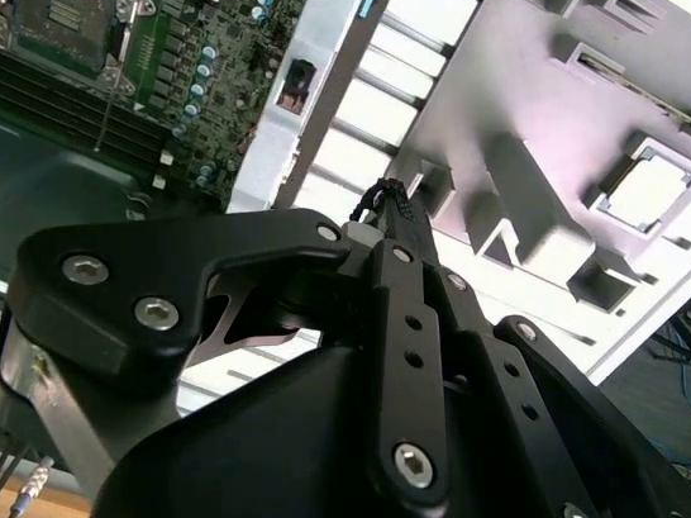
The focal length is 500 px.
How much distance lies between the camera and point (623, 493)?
89 millimetres

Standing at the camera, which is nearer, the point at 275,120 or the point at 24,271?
the point at 24,271

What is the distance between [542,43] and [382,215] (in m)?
0.240

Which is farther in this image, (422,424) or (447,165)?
(447,165)

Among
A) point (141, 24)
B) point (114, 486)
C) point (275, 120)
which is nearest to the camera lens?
point (114, 486)

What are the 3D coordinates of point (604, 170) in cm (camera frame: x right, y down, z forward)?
(19.2, -6.6, 36.4)

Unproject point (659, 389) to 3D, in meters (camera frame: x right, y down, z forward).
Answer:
(1.032, 0.428, 1.603)

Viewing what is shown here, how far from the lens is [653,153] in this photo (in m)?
0.341

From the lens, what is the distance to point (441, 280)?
12.5 centimetres

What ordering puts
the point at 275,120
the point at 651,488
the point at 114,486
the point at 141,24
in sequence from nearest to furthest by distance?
the point at 114,486 < the point at 651,488 < the point at 275,120 < the point at 141,24

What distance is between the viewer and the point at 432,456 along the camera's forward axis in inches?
2.71

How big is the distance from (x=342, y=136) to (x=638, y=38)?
8.15 inches

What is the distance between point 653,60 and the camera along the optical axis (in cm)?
32.0

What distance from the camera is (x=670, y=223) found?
1.257 feet

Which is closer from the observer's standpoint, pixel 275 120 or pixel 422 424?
pixel 422 424

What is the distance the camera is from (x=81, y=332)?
7.2 cm

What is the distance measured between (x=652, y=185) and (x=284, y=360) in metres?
0.347

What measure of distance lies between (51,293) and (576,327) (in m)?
0.461

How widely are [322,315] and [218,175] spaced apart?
28.2 centimetres

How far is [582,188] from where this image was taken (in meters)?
0.372

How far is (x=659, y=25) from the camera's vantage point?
309 millimetres

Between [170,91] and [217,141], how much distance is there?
44mm

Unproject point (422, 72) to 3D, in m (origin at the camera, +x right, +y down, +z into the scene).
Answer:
(0.053, -0.128, 0.341)
